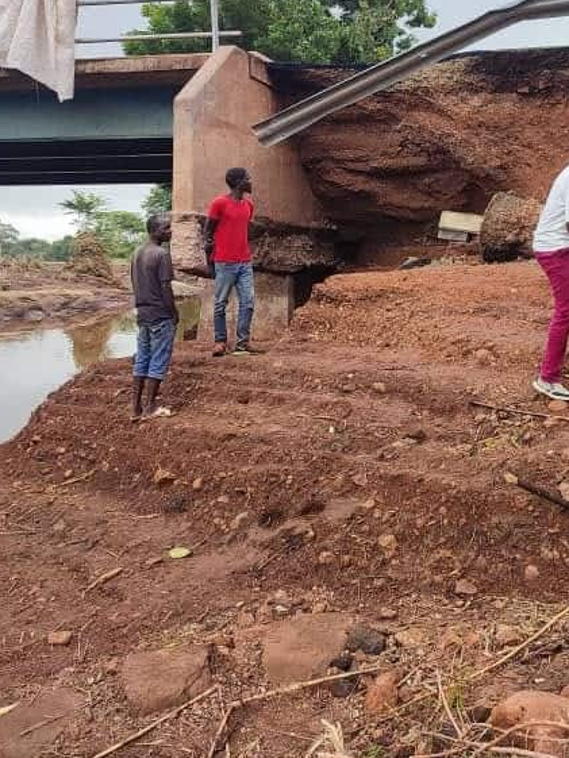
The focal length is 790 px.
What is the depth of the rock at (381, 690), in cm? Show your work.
Edge pixels: (380, 673), (380, 715)
Actual span ≈ 16.5 cm
Span in pixels = 715 - 673 = 42 px
Distance from the camera = focal length × actual span / span in pixels = 790 × 16.5 / 42 = 310.4 cm
